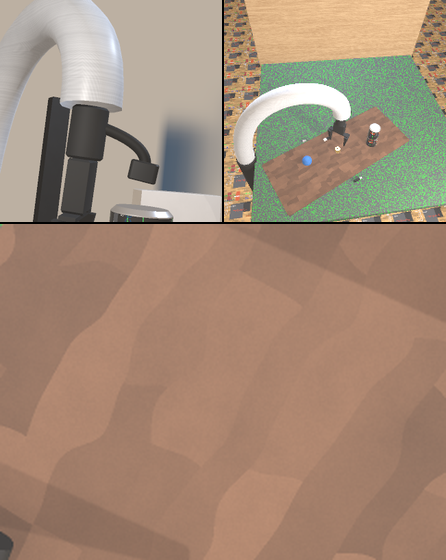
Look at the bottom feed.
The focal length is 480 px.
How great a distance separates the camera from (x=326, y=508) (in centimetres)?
15.9

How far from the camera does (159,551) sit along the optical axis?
153 millimetres

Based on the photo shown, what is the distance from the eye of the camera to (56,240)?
140 millimetres

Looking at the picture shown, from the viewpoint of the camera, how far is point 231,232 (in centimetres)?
14.6

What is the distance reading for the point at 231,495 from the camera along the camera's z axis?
155 millimetres

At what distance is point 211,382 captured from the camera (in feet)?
0.493

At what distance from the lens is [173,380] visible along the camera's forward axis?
0.487 feet

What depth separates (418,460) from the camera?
16.1 cm
